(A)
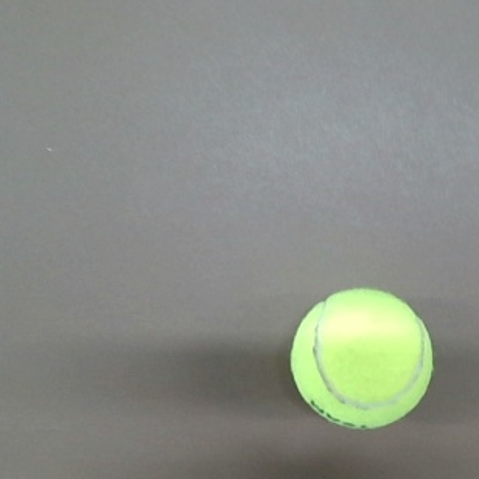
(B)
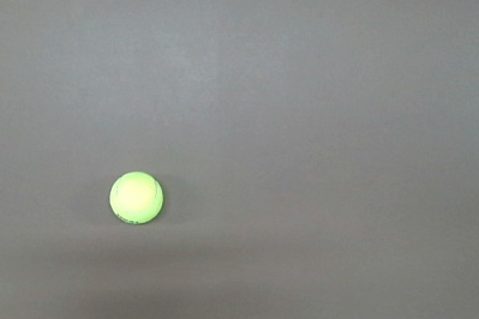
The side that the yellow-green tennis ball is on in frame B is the left.
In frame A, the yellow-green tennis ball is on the right.
